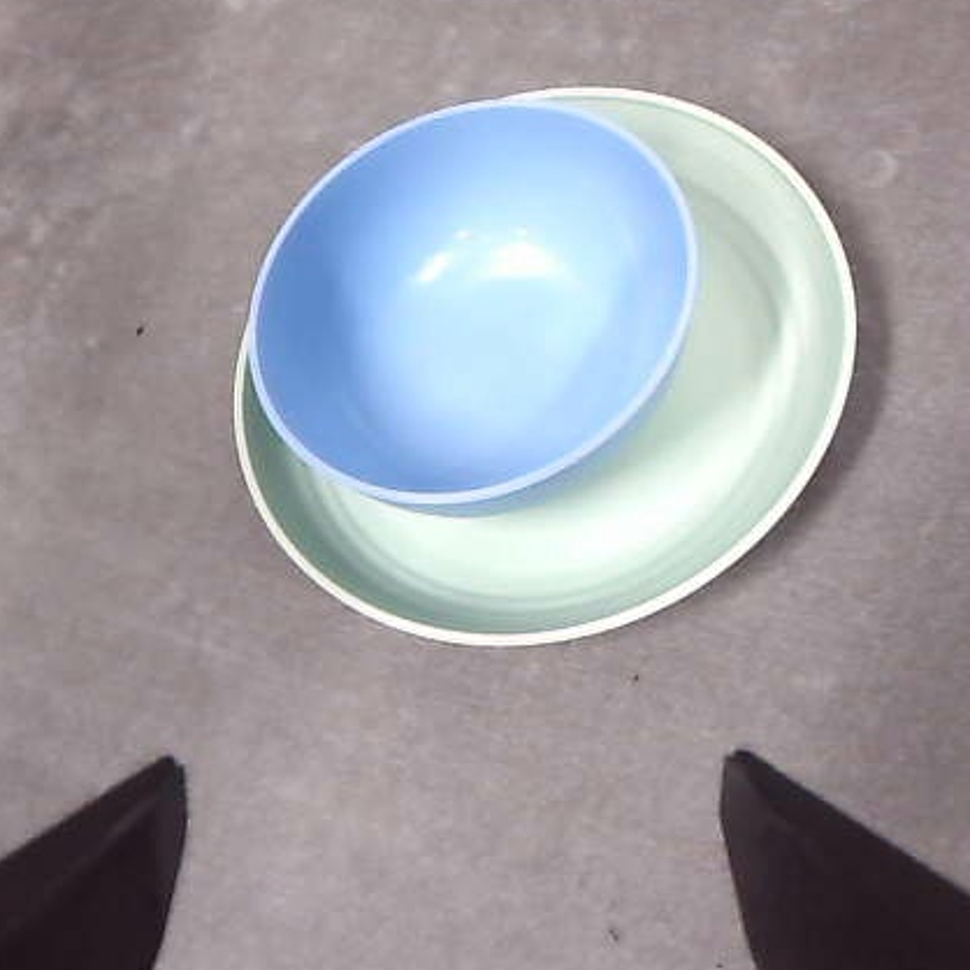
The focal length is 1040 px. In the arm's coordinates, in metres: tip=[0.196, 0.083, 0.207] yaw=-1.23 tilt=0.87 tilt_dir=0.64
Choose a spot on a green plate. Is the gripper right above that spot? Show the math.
Green plate: pixel (585, 562)
Going straight down, the gripper lands at: (676, 932)
Offset right in the picture ~ -0.016 m
Offset up in the picture ~ 0.107 m
Picture right, in the arm's axes = (cos(yaw), sin(yaw)) = (cos(-1.23), sin(-1.23)) = (0.334, -0.942)
Picture up, in the arm's axes = (-sin(yaw), cos(yaw)) = (0.942, 0.334)
Move = offset right * picture right + offset up * picture up = -0.016 * (0.334, -0.942) + 0.107 * (0.942, 0.334) = (0.095, 0.051) m
New position = tip + move = (0.196, 0.083) + (0.095, 0.051) = (0.291, 0.134) m
Distance to move = sqrt(0.095**2 + 0.051**2) = 0.108 m
Lined up (within 0.02 m)? 0.108 >= 0.02, so no
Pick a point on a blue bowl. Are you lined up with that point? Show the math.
Blue bowl: pixel (472, 298)
Going straight down, the gripper lands at: (676, 932)
Offset right in the picture ~ -0.051 m
Offset up in the picture ~ 0.211 m
Picture right, in the arm's axes = (cos(yaw), sin(yaw)) = (cos(-1.23), sin(-1.23)) = (0.334, -0.942)
Picture up, in the arm's axes = (-sin(yaw), cos(yaw)) = (0.942, 0.334)
Move = offset right * picture right + offset up * picture up = -0.051 * (0.334, -0.942) + 0.211 * (0.942, 0.334) = (0.182, 0.119) m
New position = tip + move = (0.196, 0.083) + (0.182, 0.119) = (0.378, 0.202) m
Distance to move = sqrt(0.182**2 + 0.119**2) = 0.217 m
Lined up (within 0.02 m)? 0.217 >= 0.02, so no
